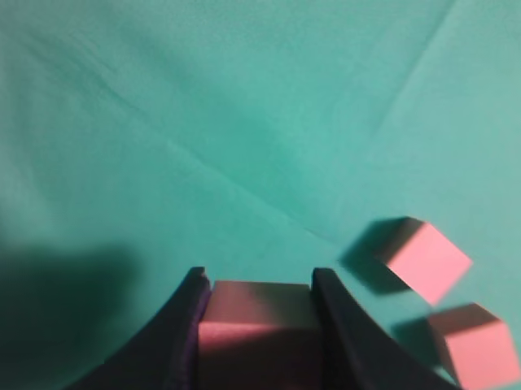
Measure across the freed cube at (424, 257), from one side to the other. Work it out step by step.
True size ≈ 3.0 cm
Opposite edges: (404, 280), (444, 236)
Apparent size = √((444 − 404)² + (280 − 236)²) = 59 px
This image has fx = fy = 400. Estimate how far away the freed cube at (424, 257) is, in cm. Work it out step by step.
Distance from the camera = focal length × true size / apparent size = 400 × 3.0 / 59 = 20.3 cm
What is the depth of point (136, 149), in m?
0.243
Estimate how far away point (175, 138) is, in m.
0.241
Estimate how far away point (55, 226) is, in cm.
24.7
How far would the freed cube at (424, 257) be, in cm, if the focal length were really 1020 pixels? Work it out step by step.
Distance from the camera = focal length × true size / apparent size = 1020 × 3.0 / 59 = 51.9 cm
